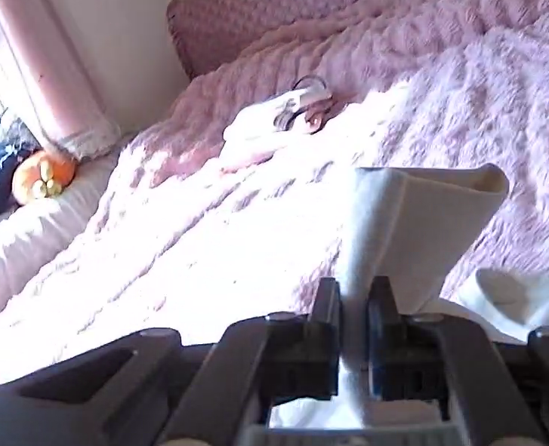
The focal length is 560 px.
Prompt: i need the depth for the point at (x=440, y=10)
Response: 4 ft

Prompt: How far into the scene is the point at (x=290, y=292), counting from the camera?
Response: 2 ft

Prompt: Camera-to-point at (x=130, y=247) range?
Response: 3 ft

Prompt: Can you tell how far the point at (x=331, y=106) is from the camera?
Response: 5 ft

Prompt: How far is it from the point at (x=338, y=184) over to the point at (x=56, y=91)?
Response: 4 ft

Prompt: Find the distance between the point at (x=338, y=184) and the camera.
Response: 3 ft

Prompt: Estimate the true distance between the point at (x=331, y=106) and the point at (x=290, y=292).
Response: 3 ft

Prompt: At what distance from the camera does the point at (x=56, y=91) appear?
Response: 5 ft

